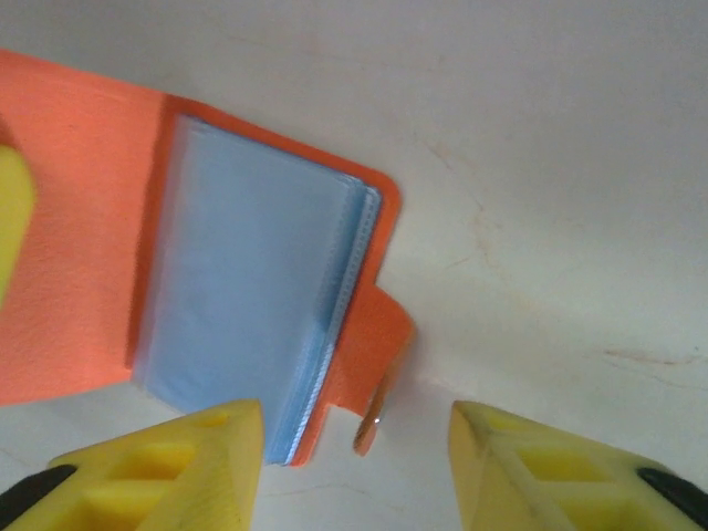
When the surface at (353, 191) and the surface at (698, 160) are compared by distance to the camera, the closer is the surface at (698, 160).
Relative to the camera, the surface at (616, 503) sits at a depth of 59 mm.
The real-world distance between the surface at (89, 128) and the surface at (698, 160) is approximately 148 mm.
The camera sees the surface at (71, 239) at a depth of 123 mm.
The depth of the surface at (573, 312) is 103 mm.
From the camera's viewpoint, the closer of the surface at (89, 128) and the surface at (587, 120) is the surface at (587, 120).
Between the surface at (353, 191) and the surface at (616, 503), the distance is 85 mm.
